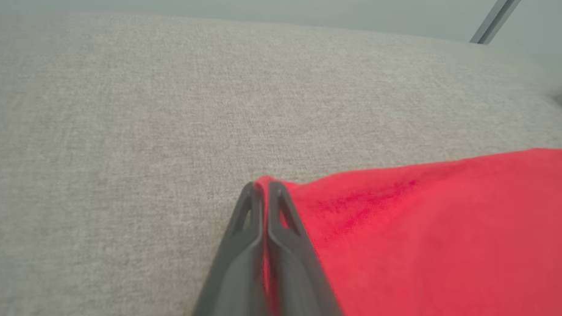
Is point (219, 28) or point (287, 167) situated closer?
point (287, 167)

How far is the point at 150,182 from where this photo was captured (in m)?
0.129

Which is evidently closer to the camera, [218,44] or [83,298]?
[83,298]

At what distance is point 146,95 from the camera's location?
0.548 feet

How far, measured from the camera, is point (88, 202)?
11.8 cm

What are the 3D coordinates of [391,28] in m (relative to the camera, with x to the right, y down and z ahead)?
(0.206, -0.243, 0.559)

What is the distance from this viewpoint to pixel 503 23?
0.630m

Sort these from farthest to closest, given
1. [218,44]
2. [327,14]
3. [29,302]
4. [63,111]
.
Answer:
[327,14] > [218,44] > [63,111] > [29,302]

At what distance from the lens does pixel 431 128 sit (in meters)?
0.201

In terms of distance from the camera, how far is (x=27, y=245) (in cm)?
10.2

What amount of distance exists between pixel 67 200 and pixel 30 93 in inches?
3.14

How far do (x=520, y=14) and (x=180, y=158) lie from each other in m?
0.795

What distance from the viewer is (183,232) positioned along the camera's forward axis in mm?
118

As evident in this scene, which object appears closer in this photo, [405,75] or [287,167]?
[287,167]

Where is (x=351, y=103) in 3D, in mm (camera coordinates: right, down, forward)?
(47, -36, 202)

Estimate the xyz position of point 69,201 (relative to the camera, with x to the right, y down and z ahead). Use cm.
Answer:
(-8.5, 1.8, 11.6)

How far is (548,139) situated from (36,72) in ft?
1.138

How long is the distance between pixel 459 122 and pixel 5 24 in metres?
0.327

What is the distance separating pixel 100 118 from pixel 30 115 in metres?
0.034

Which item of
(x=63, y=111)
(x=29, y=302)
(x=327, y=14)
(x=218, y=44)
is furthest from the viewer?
(x=327, y=14)

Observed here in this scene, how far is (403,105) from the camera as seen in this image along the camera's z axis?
215 millimetres

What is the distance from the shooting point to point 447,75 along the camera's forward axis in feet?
0.876

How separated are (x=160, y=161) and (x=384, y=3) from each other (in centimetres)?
52.3
